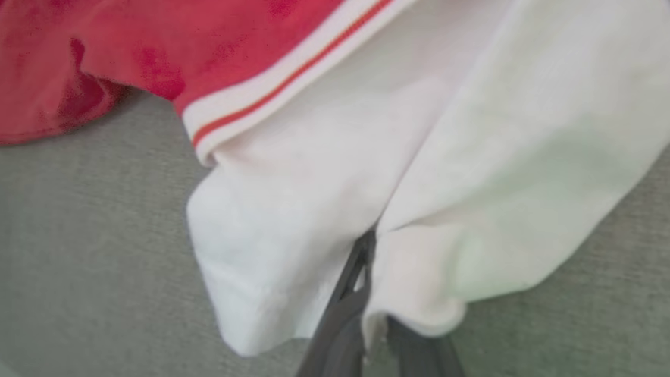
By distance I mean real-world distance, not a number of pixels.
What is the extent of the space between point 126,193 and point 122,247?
22 mm

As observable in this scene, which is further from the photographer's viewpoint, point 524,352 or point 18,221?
point 18,221

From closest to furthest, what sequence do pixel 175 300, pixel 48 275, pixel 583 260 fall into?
pixel 583 260 < pixel 175 300 < pixel 48 275

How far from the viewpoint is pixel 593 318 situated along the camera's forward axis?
7.9 cm

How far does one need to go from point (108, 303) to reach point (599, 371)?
17.3cm

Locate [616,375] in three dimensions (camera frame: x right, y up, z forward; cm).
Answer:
(6.3, -4.2, 7.5)

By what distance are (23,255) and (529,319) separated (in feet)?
0.74

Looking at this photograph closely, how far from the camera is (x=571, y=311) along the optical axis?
0.08 meters

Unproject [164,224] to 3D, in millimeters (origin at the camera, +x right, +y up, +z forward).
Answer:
(-65, -14, 153)

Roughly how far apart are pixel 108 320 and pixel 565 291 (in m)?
0.17

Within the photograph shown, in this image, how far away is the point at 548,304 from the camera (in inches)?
3.30

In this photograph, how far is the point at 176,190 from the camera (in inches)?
5.97

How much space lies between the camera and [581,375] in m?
0.08

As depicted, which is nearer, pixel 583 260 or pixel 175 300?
pixel 583 260

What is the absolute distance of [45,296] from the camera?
182mm

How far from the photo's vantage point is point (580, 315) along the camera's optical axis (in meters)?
0.08

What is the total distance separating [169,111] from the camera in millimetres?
159
